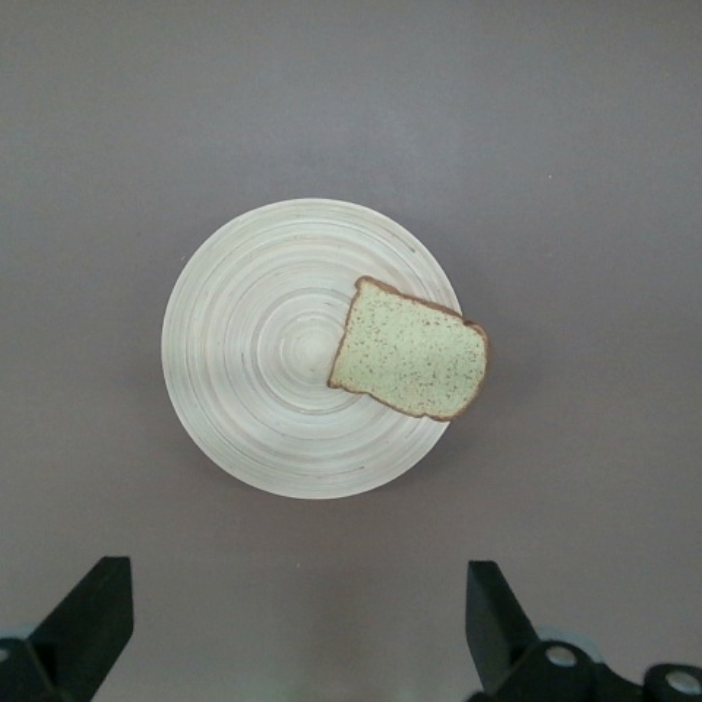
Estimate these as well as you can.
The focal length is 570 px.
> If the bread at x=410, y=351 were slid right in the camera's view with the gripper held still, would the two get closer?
no
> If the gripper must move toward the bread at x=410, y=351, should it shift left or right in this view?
right
